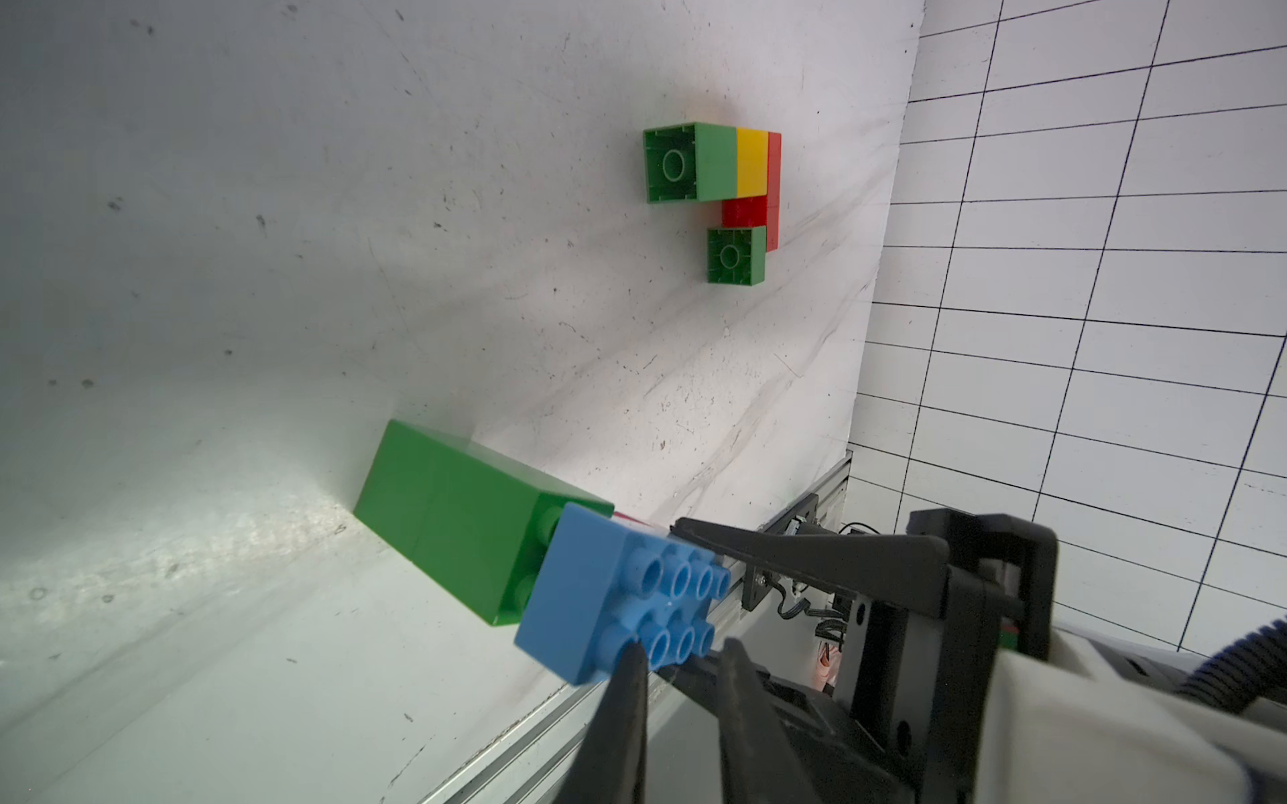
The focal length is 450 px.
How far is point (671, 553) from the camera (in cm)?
11.4
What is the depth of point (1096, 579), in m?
0.59
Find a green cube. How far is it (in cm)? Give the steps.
Pixel: (734, 246)
Opposite edges: (708, 255), (765, 255)
Apparent size = 765 - 708 = 57 px
Real size ≈ 3.6 cm
Depth = focal length * real size / apparent size = 450 * 3.6 / 57 = 28.4 cm
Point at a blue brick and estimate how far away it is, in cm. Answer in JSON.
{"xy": [627, 584], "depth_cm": 10.1}
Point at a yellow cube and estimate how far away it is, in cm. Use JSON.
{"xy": [753, 141], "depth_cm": 24.8}
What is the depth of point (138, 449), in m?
0.10
